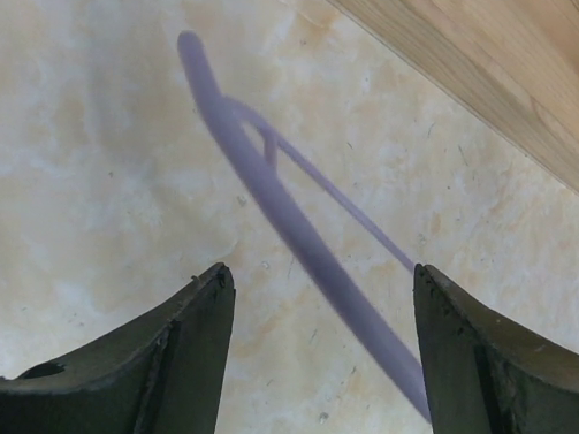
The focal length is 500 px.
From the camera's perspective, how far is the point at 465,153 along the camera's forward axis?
18.67 inches

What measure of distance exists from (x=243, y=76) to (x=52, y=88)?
114 mm

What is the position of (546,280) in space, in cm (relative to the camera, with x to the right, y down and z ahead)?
(31.2, 7.7, 58.2)

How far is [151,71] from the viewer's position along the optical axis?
0.939ft

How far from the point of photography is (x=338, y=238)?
0.376 metres

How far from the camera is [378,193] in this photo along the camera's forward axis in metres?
0.401

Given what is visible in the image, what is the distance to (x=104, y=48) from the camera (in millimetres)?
270

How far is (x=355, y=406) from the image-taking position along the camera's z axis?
1.282 ft

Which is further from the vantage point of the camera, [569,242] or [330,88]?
[569,242]

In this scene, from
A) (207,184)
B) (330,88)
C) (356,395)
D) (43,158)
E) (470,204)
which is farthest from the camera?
(470,204)

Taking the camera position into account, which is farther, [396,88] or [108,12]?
[396,88]

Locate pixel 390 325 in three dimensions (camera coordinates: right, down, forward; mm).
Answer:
(86, 91, 414)

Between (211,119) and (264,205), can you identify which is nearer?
(211,119)

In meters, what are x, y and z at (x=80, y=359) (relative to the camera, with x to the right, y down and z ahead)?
(-0.034, 0.023, 0.083)

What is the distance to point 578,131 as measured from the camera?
24.37 inches

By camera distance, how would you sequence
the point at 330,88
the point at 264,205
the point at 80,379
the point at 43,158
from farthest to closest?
the point at 330,88 > the point at 264,205 > the point at 43,158 > the point at 80,379

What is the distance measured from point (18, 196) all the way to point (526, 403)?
24.8cm

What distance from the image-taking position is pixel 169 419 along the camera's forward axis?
0.090 m

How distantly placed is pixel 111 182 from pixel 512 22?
0.453 meters

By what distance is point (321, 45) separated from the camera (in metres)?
0.361

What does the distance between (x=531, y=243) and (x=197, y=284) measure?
0.531m

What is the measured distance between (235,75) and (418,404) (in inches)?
12.70

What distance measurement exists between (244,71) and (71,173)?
4.90 inches
